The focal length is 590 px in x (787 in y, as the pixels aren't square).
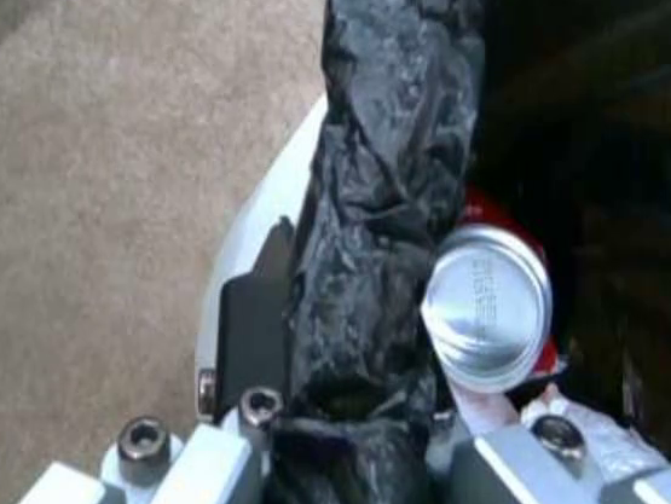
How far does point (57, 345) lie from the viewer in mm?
430

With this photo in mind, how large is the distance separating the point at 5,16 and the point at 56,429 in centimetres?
29.9

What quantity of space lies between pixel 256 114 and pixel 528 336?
42.8cm

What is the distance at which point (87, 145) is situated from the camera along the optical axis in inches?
19.71

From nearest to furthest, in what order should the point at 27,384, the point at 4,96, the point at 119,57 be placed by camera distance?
the point at 27,384
the point at 4,96
the point at 119,57

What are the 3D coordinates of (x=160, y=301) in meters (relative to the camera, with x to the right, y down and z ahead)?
(-0.148, 0.032, 0.482)

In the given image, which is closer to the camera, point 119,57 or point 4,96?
point 4,96

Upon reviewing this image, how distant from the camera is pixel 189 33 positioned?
1.959 feet

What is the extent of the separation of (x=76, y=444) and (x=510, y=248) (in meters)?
0.333

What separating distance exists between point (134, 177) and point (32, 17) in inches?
6.15

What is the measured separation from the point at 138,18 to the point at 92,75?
7.7cm

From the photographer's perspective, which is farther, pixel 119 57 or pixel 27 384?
pixel 119 57

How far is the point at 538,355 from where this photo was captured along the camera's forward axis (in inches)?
9.33

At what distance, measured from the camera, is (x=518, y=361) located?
0.233 metres

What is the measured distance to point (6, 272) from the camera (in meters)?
0.431

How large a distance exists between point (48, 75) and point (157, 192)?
0.130m

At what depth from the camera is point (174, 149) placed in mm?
540

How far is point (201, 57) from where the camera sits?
1.950 feet

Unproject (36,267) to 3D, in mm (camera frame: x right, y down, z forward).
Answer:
(-239, 10, 443)

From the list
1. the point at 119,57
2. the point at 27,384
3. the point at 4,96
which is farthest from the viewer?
the point at 119,57

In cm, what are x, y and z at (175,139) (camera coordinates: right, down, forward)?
(-15.2, -8.0, 54.5)

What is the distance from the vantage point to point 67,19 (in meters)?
0.538
